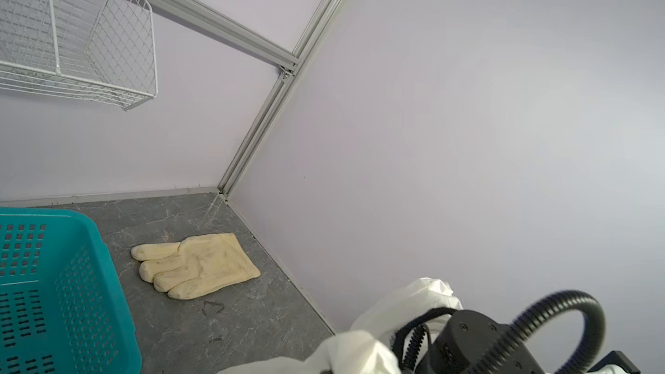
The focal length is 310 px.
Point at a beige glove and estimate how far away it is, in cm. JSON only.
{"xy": [210, 263], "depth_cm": 67.7}
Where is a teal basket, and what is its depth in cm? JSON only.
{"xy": [8, 344], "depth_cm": 38.9}
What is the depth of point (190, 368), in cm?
50.4
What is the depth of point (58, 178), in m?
0.568
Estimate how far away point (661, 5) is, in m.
0.537
